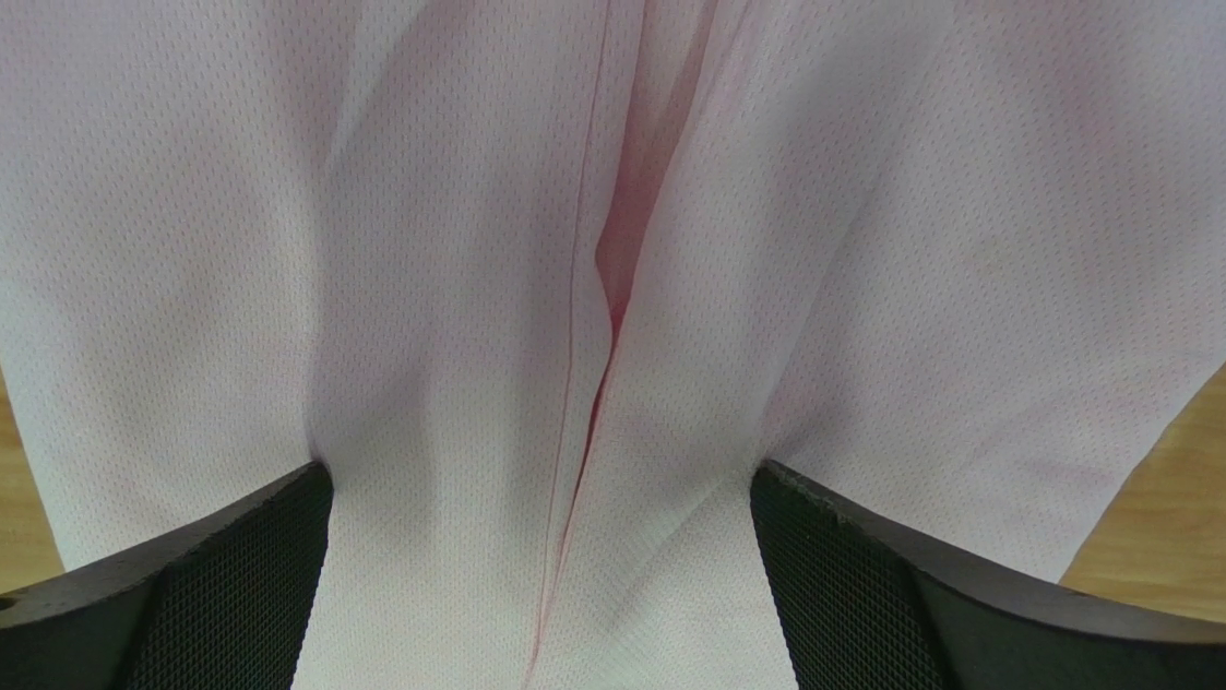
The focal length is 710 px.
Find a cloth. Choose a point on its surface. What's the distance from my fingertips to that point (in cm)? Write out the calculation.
Where the fingertips would meet: at (544, 472), depth: about 14.9 cm
Cloth: at (539, 254), depth: about 12.6 cm
Ahead = object depth - fingertip depth = 12.6 - 14.9 = -2.3 cm
Right of the fingertips: about -0.1 cm
Down from the fingertips: about -4.1 cm
Total distance = sqrt(ahead^2 + right^2 + down^2) = sqrt((-2.3)^2 + (-0.1)^2 + (-4.1)^2) = 4.7 cm
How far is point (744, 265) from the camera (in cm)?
12.4
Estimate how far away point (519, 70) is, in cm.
11.2
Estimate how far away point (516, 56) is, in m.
0.111
